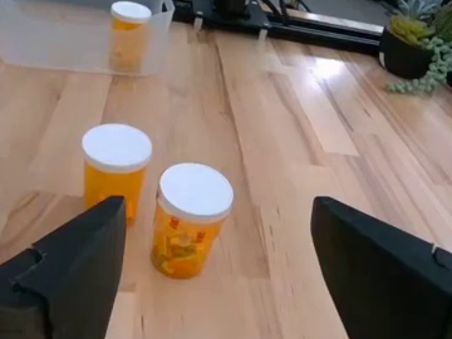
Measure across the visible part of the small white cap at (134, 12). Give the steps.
Physical size ~ 4.3 cm
Edge pixels: (111, 8), (149, 16)
Size in the image = sqrt((149 - 111)**2 + (16 - 8)**2) = 39 px
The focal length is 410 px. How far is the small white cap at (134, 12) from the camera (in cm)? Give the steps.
Distance from the camera = focal length * physical size / size in the image = 410 * 4.3 / 39 = 45.2 cm
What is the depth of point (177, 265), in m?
0.263
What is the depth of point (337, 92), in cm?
55.0
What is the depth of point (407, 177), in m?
0.417
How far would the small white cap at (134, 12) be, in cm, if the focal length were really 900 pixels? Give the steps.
Distance from the camera = focal length * physical size / size in the image = 900 * 4.3 / 39 = 99.2 cm
